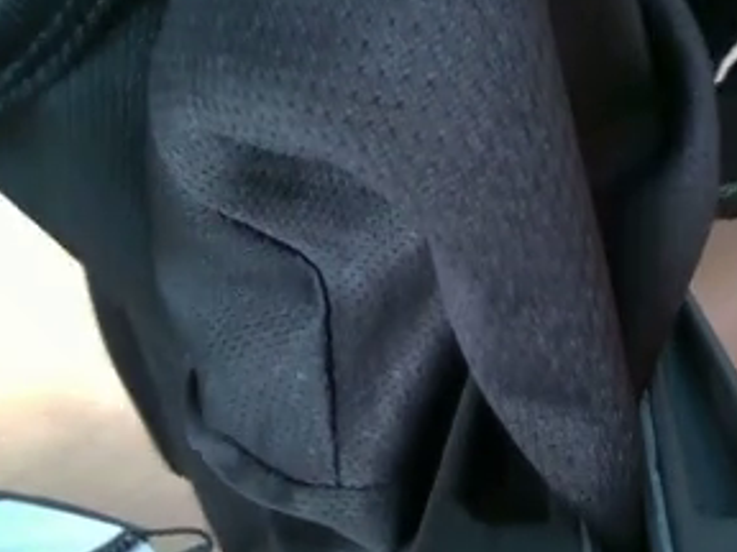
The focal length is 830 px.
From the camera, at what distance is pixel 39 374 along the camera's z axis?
1182 millimetres

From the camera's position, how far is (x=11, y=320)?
1.211m

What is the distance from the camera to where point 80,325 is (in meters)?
1.209

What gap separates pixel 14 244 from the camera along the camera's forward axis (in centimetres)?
126.0

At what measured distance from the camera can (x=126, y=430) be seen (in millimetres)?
1155

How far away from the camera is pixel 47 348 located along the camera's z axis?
3.938ft
